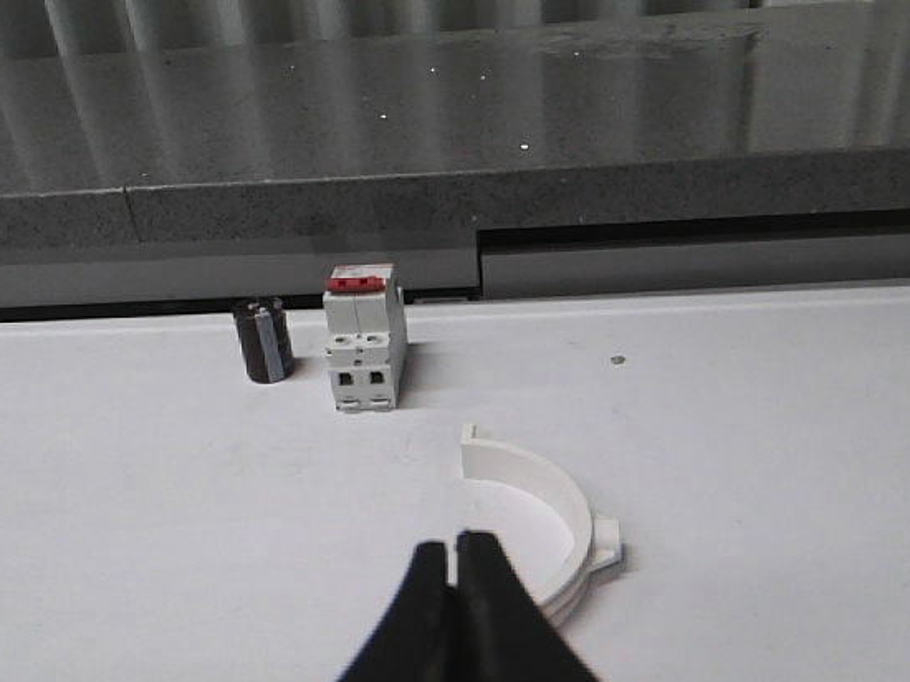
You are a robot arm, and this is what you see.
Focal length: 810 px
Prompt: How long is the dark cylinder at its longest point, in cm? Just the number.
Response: 5

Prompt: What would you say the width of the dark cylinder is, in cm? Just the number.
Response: 3

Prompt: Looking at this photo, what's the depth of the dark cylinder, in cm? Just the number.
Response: 48

